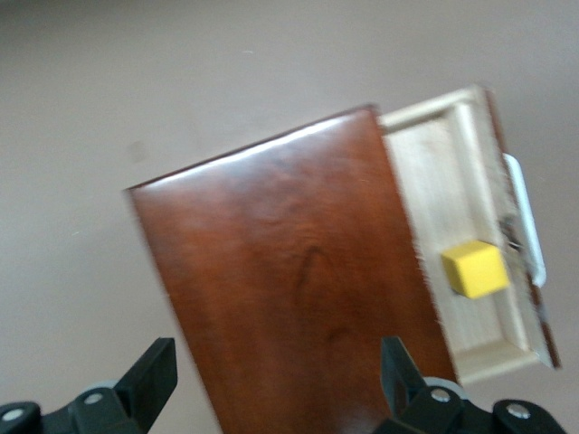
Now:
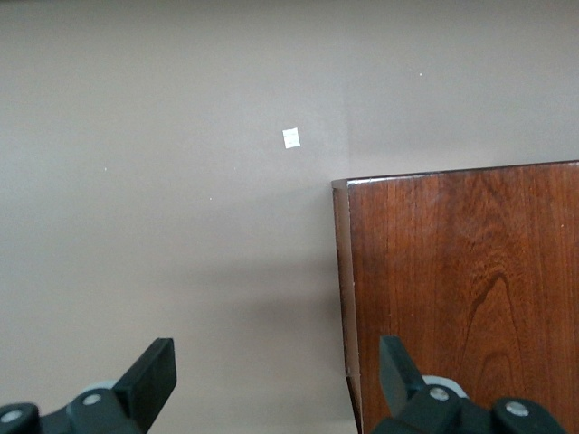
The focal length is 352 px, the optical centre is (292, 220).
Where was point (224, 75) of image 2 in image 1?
[53, 105]
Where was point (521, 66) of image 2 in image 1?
[350, 17]
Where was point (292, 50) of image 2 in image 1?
[113, 62]
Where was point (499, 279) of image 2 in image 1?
[315, 253]
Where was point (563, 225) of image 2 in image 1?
[365, 179]
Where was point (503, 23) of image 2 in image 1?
out of view
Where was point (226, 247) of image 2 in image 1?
[106, 277]
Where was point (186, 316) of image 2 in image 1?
[88, 356]
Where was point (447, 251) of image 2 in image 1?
[251, 238]
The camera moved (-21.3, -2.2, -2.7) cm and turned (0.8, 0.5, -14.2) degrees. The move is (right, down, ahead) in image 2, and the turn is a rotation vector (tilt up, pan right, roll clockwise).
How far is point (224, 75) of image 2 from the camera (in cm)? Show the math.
Same point in image 1: (53, 105)
Lens distortion: small
With the camera's turn undone = (53, 105) rotated by (-0.8, -0.5, 14.2) degrees = (85, 54)
Shift in x = 85 - 224 = -139 px
Pixels from centre = 85 - 292 = -207 px
Depth = (focal length * move right - pixels from centre * move ahead) / shift = (352 * (-21.3) - (-207) * (-2.7)) / (-139) = (-7497.6 - 558.9) / (-139) = -8056.5 / (-139) = 58.0 cm
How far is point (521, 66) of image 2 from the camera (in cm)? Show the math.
Same point in image 1: (350, 17)
Lens distortion: small
With the camera's turn undone = (350, 17) rotated by (-0.8, -0.5, 14.2) degrees = (393, 44)
Shift in x = 393 - 521 = -128 px
Pixels from centre = 393 - 292 = 101 px
Depth = (focal length * move right - pixels from centre * move ahead) / shift = (352 * (-21.3) - 101 * (-2.7)) / (-128) = (-7497.6 - (-272.7)) / (-128) = -7224.9 / (-128) = 56.4 cm
